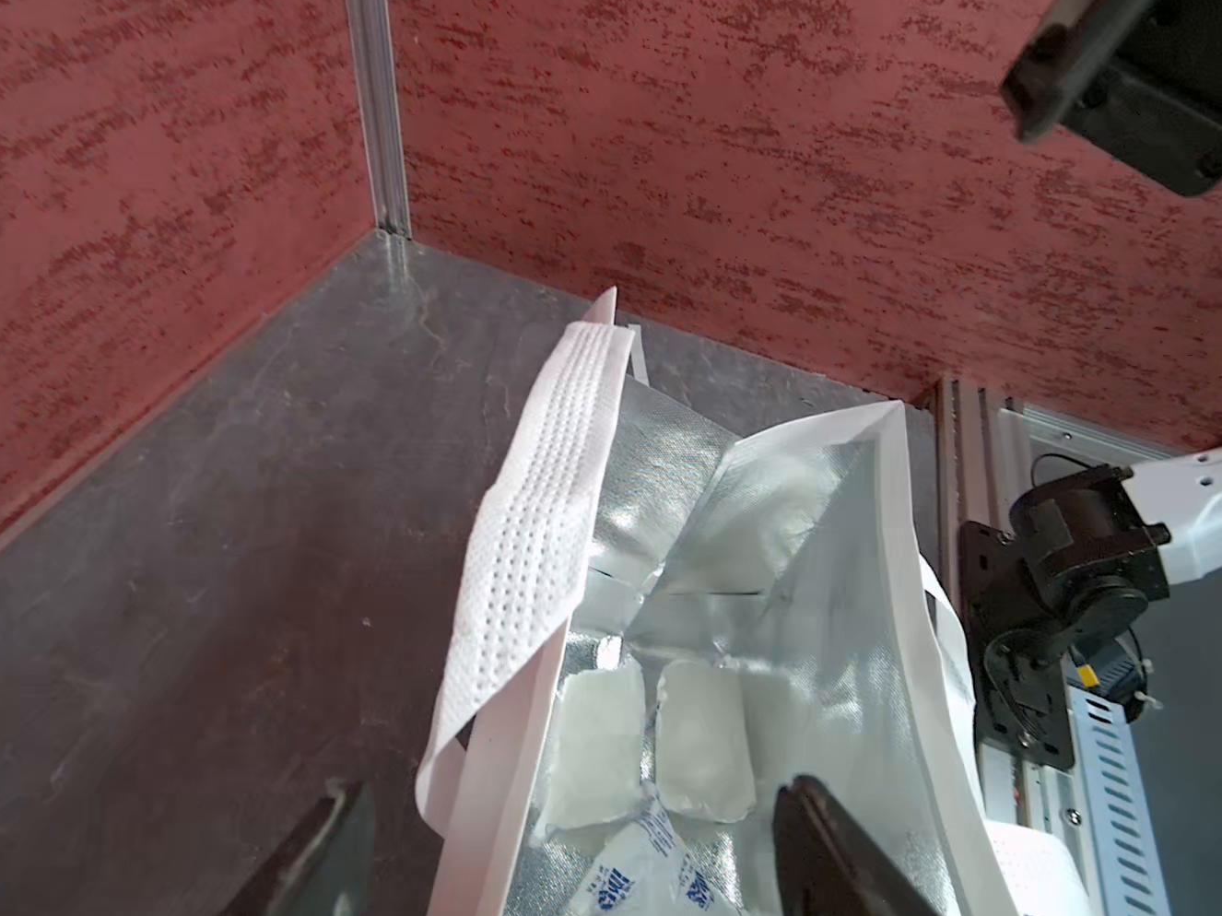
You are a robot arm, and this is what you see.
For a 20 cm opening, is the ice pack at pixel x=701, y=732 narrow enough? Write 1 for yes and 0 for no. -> 1
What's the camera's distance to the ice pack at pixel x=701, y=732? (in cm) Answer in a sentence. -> It's about 40.4 cm away.
